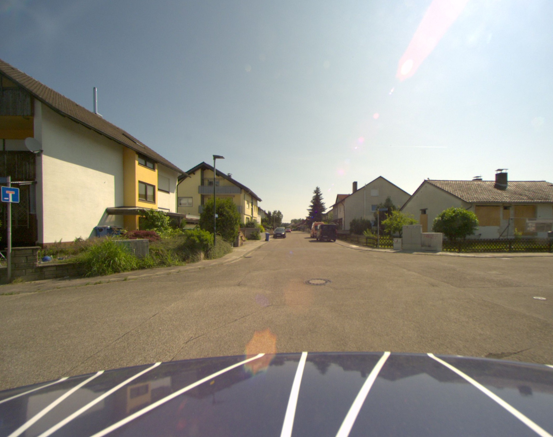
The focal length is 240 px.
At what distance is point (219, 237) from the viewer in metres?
15.0

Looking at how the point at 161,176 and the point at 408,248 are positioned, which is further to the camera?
the point at 161,176

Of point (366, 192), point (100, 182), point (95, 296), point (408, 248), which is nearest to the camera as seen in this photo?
point (95, 296)

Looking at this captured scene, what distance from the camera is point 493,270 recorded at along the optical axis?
800 centimetres

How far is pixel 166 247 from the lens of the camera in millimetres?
12086

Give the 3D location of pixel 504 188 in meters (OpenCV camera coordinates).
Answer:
(20.85, -2.77, 19.99)

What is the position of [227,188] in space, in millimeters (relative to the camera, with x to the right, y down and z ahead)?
(-6648, -4054, 35843)

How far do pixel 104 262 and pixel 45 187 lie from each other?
6.46 metres

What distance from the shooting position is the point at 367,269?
8.95 m

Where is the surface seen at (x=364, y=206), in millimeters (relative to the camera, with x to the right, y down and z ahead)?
(15094, -2061, 39980)

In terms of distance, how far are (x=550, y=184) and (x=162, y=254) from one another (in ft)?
108

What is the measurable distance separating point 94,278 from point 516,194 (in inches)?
1102

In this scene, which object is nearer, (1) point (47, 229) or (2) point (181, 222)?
(1) point (47, 229)

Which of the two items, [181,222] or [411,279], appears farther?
[181,222]

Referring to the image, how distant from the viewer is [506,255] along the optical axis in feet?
38.2

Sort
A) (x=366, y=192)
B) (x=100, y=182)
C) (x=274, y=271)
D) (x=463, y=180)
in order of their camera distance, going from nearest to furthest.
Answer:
(x=274, y=271)
(x=100, y=182)
(x=463, y=180)
(x=366, y=192)

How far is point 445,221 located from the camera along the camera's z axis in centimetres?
1570

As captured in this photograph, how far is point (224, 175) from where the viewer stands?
35.8 metres

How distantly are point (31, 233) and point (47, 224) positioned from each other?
0.65 metres

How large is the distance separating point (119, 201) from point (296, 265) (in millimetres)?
13196

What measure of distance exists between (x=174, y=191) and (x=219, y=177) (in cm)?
1385

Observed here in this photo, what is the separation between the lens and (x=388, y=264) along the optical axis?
969cm

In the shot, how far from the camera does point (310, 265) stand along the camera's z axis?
1060 centimetres
